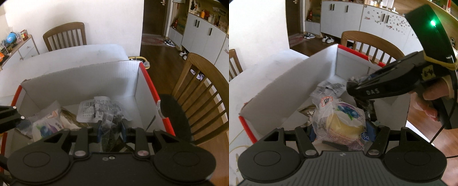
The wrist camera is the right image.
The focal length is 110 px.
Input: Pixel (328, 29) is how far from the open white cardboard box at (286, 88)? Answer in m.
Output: around 2.297m
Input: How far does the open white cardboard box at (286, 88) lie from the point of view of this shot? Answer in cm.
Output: around 19.0cm
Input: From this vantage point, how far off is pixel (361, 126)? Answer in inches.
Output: around 5.0in
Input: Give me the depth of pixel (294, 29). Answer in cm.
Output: around 225.4cm
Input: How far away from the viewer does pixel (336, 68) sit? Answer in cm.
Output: around 32.5cm
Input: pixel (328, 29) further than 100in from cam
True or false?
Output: false
